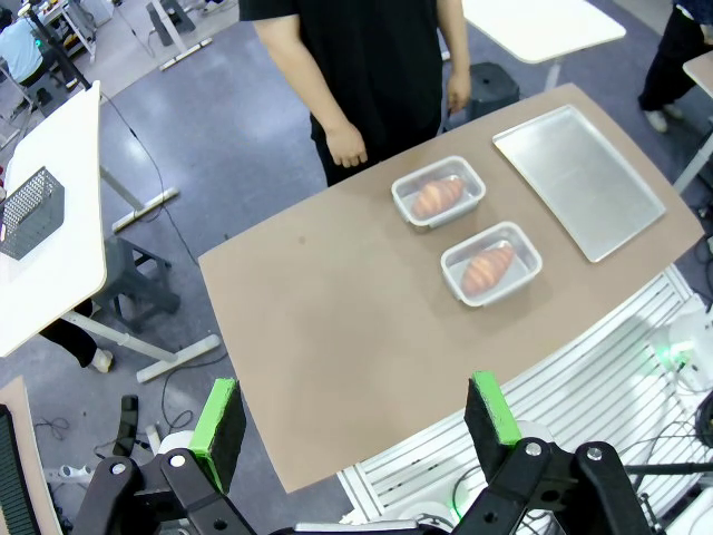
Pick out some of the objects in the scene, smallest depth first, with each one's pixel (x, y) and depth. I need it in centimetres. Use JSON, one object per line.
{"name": "croissant", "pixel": [485, 271], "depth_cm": 79.3}
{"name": "clear plastic container", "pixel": [527, 263], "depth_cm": 80.8}
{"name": "white table", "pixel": [608, 385], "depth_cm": 81.6}
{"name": "silver metal tray", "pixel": [593, 191], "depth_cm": 86.9}
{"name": "croissant", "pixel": [435, 197], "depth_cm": 88.0}
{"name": "clear plastic container", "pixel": [406, 190], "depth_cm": 91.3}
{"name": "gray plastic basket", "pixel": [36, 210], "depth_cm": 104.7}
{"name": "white table", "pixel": [67, 269], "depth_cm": 105.1}
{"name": "white table", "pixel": [538, 31], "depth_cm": 114.2}
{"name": "gray plastic stool", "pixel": [123, 258], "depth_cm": 163.0}
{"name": "gray plastic stool", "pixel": [492, 88], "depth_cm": 163.5}
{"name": "white table", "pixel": [164, 17], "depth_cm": 256.0}
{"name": "gray plastic stool", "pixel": [45, 93], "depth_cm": 300.1}

